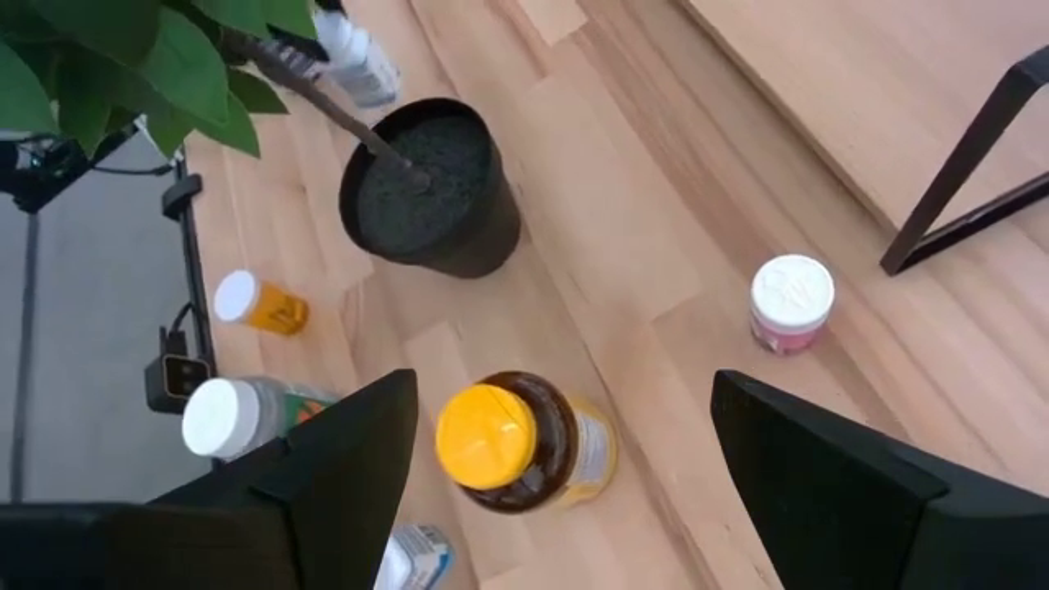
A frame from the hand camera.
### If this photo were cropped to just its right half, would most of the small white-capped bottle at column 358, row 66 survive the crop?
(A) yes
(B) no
(B)

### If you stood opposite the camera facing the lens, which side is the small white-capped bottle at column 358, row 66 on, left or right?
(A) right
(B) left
(A)

